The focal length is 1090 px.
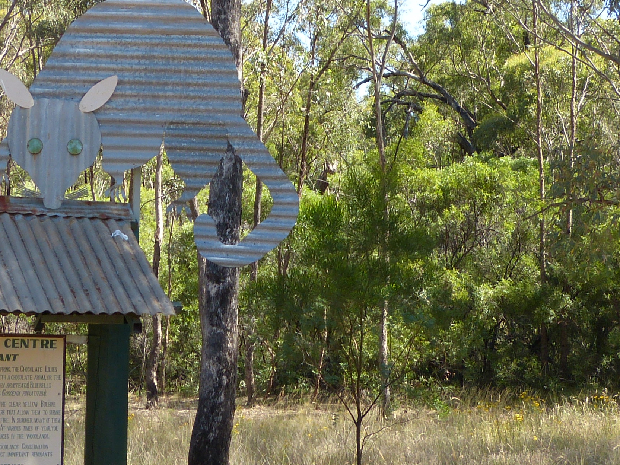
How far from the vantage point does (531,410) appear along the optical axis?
17423mm

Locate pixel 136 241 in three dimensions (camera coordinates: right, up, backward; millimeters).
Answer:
(-1024, -50, -6379)

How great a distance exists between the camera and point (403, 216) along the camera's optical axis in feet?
30.9

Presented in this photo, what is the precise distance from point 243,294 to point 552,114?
10666 millimetres

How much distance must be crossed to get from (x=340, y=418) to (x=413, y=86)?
17.9m

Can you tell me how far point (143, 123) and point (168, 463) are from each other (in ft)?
21.1

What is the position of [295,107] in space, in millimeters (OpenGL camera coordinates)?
(-322, 2784, -24146)

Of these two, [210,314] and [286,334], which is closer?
[210,314]

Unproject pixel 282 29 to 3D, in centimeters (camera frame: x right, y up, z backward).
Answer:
(-61, 446, -2388)

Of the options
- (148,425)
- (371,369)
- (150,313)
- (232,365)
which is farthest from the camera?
(371,369)

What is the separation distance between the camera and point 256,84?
72.0 ft

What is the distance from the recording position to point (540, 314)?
20.3 metres

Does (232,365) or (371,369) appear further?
(371,369)

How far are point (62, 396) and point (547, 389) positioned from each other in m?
15.3

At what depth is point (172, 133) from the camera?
6.28 metres

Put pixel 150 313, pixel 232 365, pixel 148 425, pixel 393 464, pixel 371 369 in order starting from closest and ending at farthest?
1. pixel 150 313
2. pixel 232 365
3. pixel 393 464
4. pixel 148 425
5. pixel 371 369

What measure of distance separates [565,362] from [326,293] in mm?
12504

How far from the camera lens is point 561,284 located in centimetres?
2050

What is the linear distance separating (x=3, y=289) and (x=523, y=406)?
13.9 metres

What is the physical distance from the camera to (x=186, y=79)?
6.36 meters

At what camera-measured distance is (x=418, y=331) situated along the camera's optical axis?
67.6ft

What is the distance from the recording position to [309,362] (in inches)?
886

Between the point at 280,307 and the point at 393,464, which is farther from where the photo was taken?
the point at 280,307
